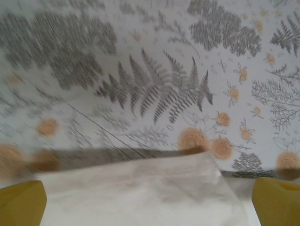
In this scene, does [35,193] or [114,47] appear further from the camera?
[114,47]

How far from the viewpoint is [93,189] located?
22.0cm

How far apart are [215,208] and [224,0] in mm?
308

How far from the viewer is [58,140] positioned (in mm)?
229

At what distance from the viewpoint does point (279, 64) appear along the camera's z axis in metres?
0.330

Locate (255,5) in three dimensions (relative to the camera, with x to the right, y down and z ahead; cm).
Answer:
(17.4, -17.7, 34.4)

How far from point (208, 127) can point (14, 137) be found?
0.757 feet

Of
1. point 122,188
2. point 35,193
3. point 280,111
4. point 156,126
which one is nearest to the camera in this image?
point 35,193

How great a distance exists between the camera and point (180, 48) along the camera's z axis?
11.50 inches

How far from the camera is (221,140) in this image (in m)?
0.278

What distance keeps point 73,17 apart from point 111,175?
20.3 cm

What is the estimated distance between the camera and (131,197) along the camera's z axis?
0.234 metres

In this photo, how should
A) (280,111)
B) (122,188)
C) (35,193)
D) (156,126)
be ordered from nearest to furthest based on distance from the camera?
(35,193), (122,188), (156,126), (280,111)

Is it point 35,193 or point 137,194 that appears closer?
point 35,193

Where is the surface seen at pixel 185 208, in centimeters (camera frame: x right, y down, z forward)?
(4.2, 11.3, 24.7)

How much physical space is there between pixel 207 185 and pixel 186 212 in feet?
0.136

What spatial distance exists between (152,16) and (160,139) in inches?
6.80

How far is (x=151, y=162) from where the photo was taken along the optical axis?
248mm

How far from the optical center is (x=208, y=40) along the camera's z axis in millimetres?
307

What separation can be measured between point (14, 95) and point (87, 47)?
0.102m

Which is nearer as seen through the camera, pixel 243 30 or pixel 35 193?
pixel 35 193

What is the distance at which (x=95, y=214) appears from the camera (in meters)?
0.218

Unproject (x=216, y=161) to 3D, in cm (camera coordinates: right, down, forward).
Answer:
(8.6, 6.3, 27.0)
